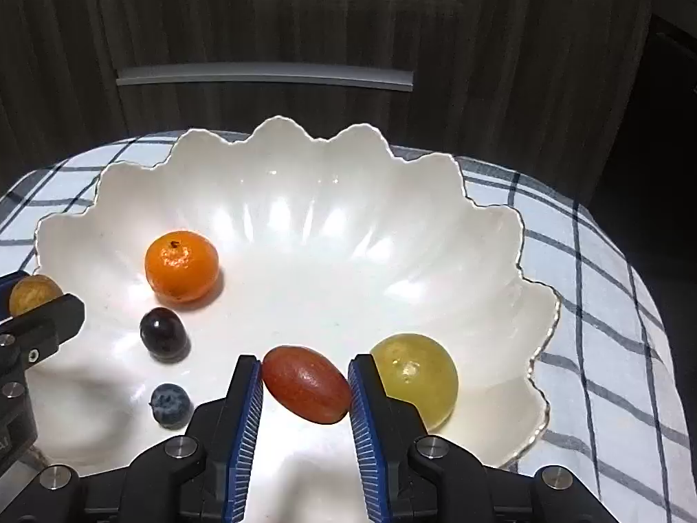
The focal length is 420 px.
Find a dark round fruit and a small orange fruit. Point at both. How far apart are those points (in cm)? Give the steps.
Dark round fruit: at (162, 332), depth ≈ 21.8 cm
Small orange fruit: at (181, 261), depth ≈ 23.9 cm
Gap across the image ≈ 3.9 cm
Depth gap = 23.9 - 21.8 = 2.1 cm
Straight-line distance = √(gap across the image² + depth gap²) = √(3.9² + 2.1²) = 4.4 cm
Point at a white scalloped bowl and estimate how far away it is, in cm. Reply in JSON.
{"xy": [341, 242], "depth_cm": 28.5}
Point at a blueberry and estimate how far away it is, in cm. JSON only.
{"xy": [170, 404], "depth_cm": 19.5}
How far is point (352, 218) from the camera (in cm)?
28.6
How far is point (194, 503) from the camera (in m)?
0.07
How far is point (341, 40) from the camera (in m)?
0.65
